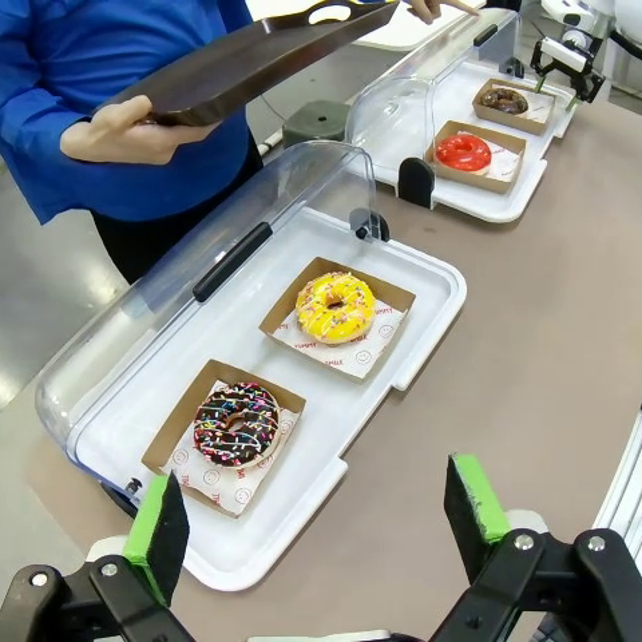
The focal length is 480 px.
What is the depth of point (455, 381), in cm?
51.9
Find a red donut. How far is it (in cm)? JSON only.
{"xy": [464, 153], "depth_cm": 68.3}
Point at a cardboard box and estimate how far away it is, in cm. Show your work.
Position in the image: (387, 293)
Edges: (286, 289), (392, 341)
Apparent size = √((392 - 286)² + (341 - 289)²) = 118 px
True size ≈ 14.2 cm
Distance = focal length × true size / apparent size = 480 × 14.2 / 118 = 57.8 cm
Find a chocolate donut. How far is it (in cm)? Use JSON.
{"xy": [236, 427], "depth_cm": 49.2}
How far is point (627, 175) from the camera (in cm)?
66.4
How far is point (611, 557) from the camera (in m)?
0.078
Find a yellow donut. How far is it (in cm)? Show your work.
Position in the image: (333, 304)
Edges: (296, 308), (373, 308)
Apparent size = 373 - 296 = 77 px
True size ≈ 9.1 cm
Distance = focal length × true size / apparent size = 480 × 9.1 / 77 = 56.7 cm
